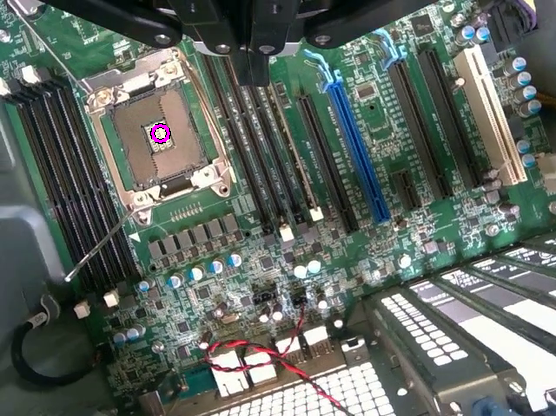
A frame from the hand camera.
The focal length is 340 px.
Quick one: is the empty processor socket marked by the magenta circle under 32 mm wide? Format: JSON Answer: {"result": false}
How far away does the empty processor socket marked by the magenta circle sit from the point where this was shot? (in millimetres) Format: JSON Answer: {"result_mm": 223}
